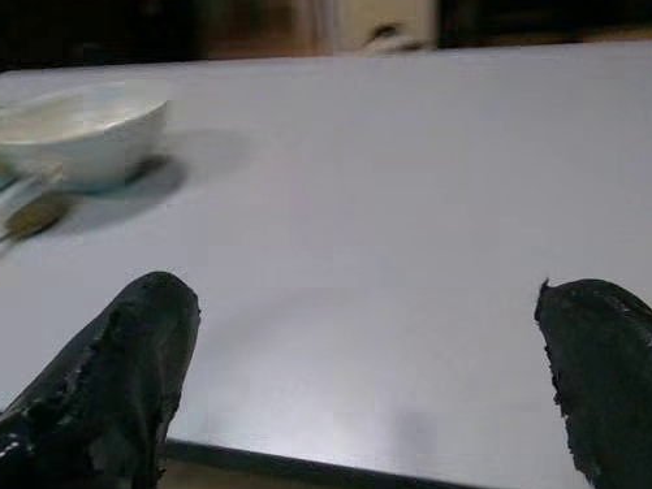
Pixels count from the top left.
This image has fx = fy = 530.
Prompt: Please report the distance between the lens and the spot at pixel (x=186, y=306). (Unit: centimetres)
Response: 9.7 cm

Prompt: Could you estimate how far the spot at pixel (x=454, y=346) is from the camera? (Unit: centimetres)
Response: 26.4 cm

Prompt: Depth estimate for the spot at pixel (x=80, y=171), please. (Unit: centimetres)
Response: 42.0 cm

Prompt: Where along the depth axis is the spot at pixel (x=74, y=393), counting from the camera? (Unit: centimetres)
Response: 6.4 cm

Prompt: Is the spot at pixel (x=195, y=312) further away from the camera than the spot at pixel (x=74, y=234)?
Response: no

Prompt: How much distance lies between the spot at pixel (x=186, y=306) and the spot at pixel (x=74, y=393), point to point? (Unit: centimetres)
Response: 3.4 cm

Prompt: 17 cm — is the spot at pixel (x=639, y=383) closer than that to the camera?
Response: yes

